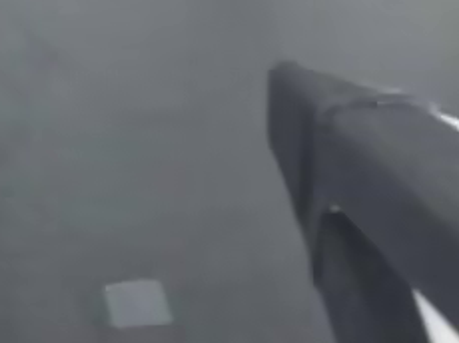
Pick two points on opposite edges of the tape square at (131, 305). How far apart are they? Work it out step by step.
Physical size ≈ 2.1 cm
Endpoints: (102, 305), (170, 305)
Apparent size = 170 − 102 = 68 px
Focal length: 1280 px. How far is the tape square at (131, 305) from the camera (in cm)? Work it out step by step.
Depth = focal length × physical size ÷ apparent size = 1280 × 2.1 ÷ 68 = 39.5 cm
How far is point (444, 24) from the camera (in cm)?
53.5
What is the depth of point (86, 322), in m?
0.393
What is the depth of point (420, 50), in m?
0.519
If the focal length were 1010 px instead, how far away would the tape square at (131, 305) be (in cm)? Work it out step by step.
Depth = focal length × physical size ÷ apparent size = 1010 × 2.1 ÷ 68 = 31.2 cm
